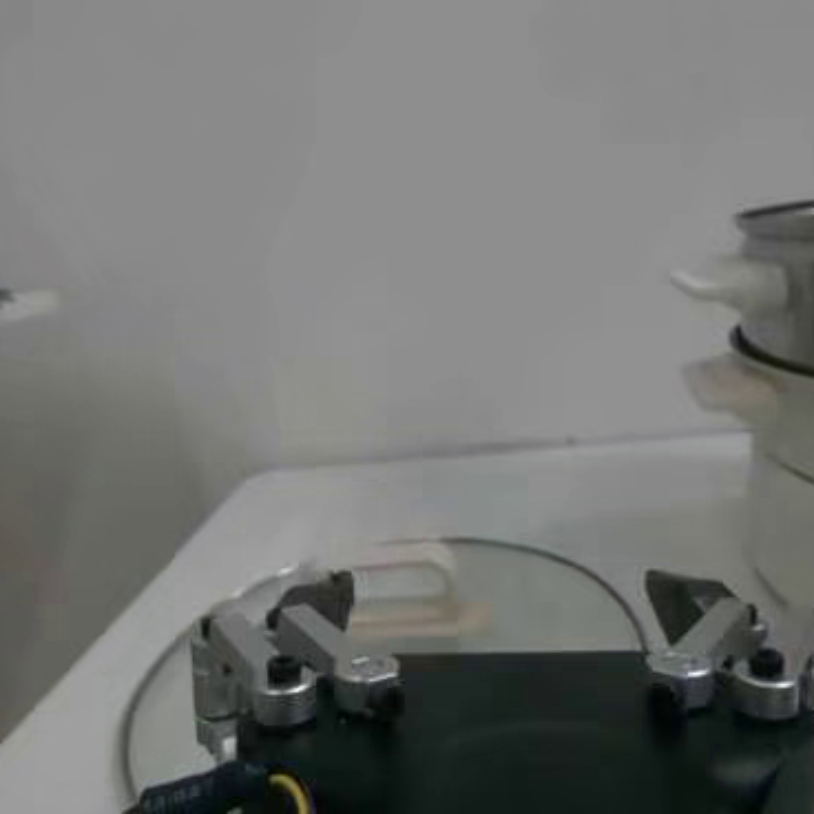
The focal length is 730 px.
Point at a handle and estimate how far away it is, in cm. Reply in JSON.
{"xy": [746, 284], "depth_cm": 36.9}
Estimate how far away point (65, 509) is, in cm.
80.2
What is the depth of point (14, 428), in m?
0.778
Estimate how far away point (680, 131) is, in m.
0.643
